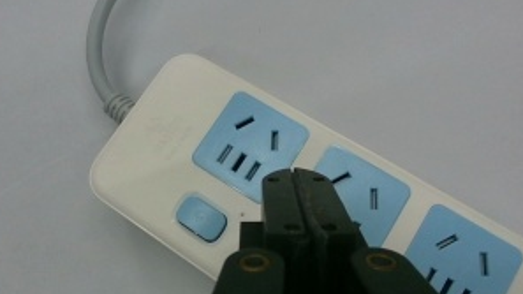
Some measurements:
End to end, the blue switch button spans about 1.8 centimeters.
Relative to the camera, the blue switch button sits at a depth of 13.9 centimeters.
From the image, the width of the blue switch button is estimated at 1.2 centimeters.
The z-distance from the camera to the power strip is 14.8 centimeters.
